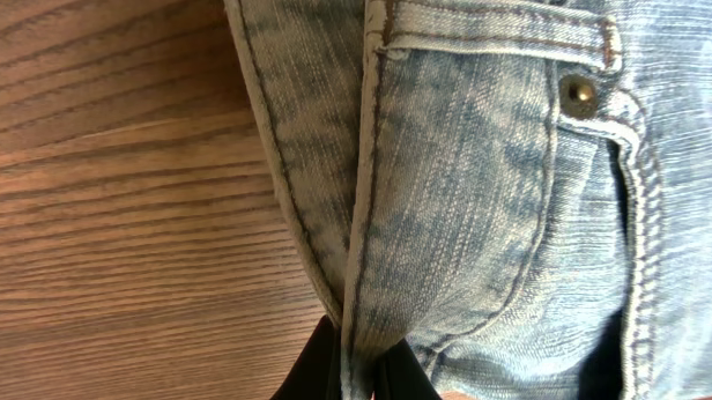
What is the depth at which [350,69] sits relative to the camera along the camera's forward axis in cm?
10.5

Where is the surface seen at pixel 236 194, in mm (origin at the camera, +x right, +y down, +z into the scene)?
(-41, -2, 129)

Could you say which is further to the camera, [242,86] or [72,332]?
[72,332]

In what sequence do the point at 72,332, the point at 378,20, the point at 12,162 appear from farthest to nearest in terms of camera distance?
the point at 72,332 > the point at 12,162 > the point at 378,20

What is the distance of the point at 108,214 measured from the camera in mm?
130

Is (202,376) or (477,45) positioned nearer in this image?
(477,45)

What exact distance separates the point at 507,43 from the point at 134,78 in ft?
0.355

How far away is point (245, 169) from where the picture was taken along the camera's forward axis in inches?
4.91

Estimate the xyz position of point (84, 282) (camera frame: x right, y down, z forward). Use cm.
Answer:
(-10.4, 3.2, 14.4)

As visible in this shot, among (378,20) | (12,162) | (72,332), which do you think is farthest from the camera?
(72,332)

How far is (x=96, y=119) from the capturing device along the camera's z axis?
0.114 meters

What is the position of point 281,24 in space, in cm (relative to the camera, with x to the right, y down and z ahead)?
(-2.0, -4.7, 10.2)

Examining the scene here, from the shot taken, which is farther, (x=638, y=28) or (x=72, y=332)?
(x=72, y=332)

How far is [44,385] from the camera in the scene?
0.171 metres

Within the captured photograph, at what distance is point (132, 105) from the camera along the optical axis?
0.369 ft

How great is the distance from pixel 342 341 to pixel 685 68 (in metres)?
0.137

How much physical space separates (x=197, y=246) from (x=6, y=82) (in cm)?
7.3

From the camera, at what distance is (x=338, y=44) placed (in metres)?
0.103

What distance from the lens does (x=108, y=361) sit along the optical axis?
16.5 centimetres

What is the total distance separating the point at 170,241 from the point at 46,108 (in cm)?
5.5

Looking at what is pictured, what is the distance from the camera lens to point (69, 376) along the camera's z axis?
0.554ft

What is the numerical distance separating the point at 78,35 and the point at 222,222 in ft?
0.224

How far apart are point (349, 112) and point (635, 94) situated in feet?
0.313
